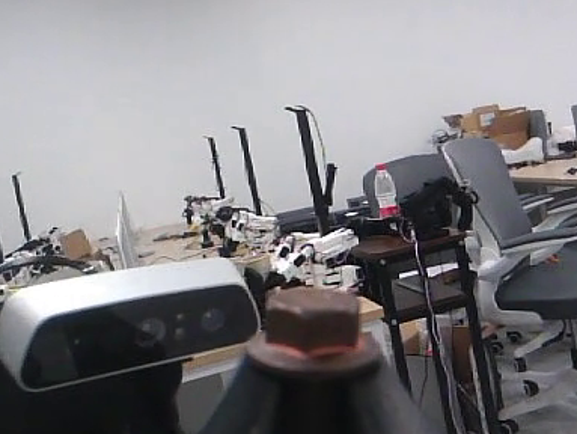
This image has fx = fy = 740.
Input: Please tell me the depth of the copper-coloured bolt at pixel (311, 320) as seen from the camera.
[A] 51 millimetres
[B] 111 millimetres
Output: [B]
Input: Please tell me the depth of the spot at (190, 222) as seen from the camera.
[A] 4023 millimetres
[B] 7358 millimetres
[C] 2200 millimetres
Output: [A]
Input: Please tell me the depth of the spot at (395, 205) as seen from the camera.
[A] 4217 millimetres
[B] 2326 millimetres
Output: [B]
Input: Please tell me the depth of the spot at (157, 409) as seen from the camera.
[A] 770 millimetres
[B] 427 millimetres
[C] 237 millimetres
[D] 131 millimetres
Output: [C]
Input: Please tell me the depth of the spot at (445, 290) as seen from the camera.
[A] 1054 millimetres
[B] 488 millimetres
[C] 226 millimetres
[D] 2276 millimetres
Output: [D]
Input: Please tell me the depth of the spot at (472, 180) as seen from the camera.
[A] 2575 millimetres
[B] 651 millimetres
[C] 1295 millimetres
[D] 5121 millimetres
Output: [A]
